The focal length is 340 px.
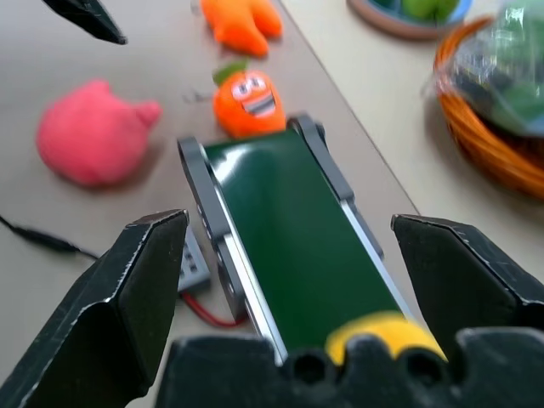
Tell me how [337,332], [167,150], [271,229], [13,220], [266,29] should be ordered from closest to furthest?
[337,332] → [271,229] → [13,220] → [167,150] → [266,29]

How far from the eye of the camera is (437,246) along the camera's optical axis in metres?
0.081

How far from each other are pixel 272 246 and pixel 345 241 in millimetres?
51

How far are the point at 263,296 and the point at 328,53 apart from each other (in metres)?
0.364

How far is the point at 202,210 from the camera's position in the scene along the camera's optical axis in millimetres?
232

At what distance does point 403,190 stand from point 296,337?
0.700ft

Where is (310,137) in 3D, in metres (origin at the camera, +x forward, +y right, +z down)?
(0.275, 0.034, -0.053)

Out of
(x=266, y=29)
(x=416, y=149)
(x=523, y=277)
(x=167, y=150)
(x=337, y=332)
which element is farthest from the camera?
(x=266, y=29)

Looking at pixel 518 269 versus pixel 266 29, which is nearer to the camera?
pixel 518 269

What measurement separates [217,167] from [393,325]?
0.159 meters

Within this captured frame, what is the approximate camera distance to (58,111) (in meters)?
0.281

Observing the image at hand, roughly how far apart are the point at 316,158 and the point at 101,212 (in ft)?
0.604

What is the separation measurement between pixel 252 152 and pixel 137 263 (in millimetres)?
207

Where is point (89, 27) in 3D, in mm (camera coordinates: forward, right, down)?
(185, -98, -96)

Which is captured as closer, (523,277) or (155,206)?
(523,277)

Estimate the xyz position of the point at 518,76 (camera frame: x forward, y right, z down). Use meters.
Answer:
(0.316, 0.236, -0.118)

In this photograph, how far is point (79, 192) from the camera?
289 mm

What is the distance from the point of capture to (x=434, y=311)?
0.084 metres

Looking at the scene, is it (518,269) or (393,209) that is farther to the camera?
(393,209)

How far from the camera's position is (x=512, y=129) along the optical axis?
341 mm

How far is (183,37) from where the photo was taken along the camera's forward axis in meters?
0.420

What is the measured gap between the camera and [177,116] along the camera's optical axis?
0.350 metres

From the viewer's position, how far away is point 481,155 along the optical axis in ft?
1.079
